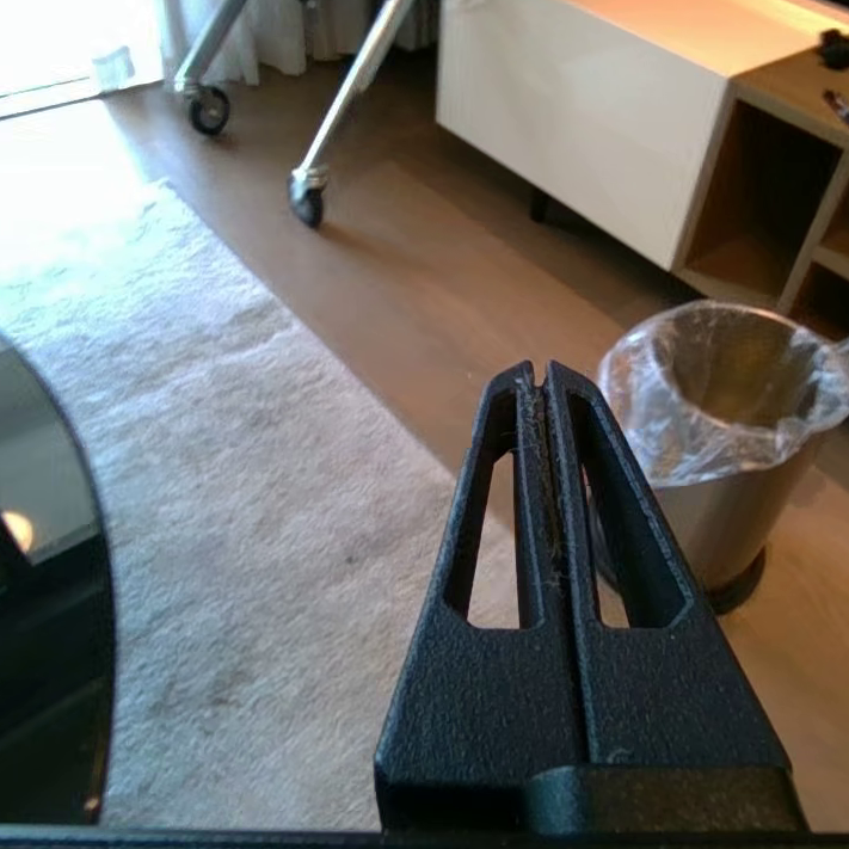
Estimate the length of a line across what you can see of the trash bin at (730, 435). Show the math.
True size ≈ 22.2 cm
Edge pixels: (602, 360), (800, 476)
Size in the image = √((800 - 602)² + (476 - 360)²) = 229 px
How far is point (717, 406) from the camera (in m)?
0.885
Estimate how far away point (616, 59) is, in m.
1.133
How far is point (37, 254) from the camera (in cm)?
131.5
